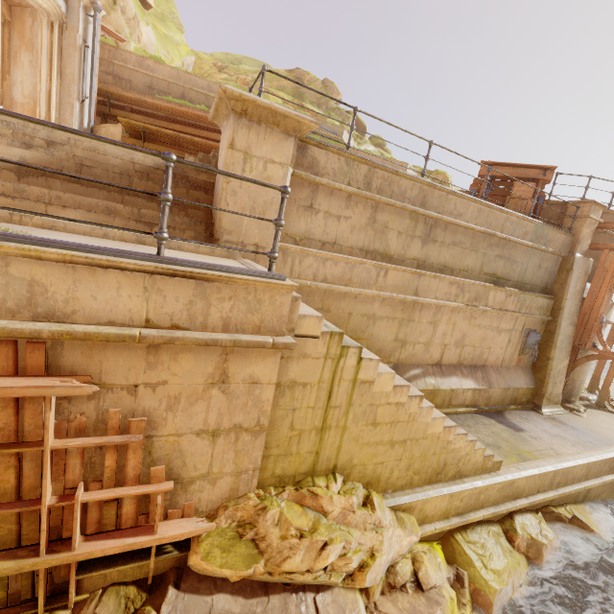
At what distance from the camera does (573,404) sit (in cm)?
1120

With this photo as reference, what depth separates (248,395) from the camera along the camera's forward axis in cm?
371

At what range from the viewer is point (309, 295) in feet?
22.0

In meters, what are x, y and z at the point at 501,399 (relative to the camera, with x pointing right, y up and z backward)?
(6.20, -2.95, -9.80)

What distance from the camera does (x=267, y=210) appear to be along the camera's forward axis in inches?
215

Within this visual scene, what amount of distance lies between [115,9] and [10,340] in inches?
724

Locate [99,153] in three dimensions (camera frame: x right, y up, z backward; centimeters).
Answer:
(-399, 294, -589)

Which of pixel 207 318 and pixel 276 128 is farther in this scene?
pixel 276 128

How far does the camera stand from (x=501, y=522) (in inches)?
261

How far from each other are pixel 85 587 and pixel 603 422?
1448cm

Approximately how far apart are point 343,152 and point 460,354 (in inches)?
259

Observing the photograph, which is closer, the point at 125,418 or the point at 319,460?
the point at 125,418

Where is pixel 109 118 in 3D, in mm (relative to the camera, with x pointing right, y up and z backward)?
(-7731, 7393, -12039)

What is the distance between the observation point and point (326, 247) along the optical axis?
268 inches

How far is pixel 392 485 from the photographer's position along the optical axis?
5273 mm

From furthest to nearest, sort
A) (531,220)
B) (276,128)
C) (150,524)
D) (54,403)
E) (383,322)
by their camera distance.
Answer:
(531,220), (383,322), (276,128), (150,524), (54,403)

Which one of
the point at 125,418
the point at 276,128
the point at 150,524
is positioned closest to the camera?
the point at 125,418

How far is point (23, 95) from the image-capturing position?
33.6ft

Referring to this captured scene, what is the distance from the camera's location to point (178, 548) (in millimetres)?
3721

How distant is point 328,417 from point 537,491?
631cm

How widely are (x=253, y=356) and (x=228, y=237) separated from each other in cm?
258

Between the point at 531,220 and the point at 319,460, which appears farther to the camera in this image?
the point at 531,220

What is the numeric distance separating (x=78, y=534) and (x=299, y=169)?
633 cm
